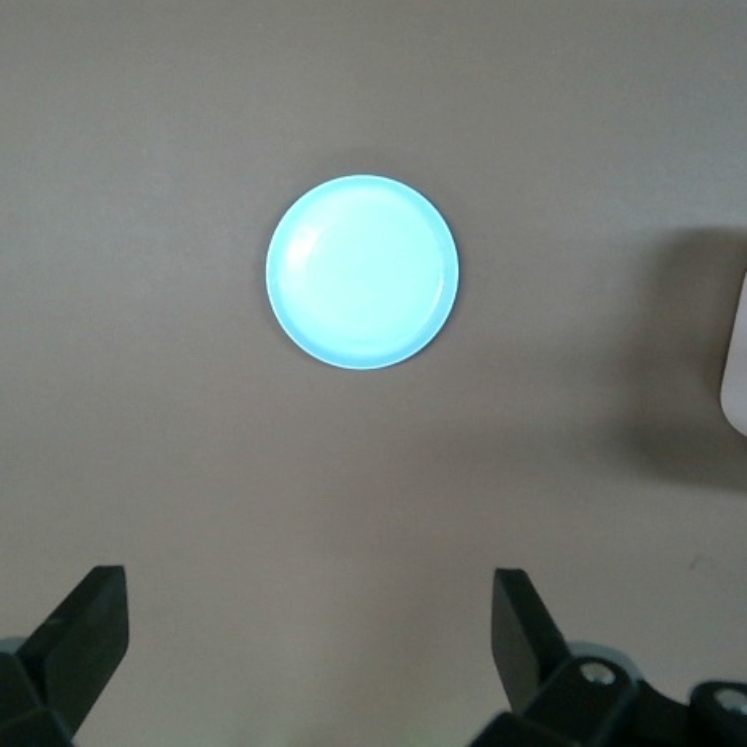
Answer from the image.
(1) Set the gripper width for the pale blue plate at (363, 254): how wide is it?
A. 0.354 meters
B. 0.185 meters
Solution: B
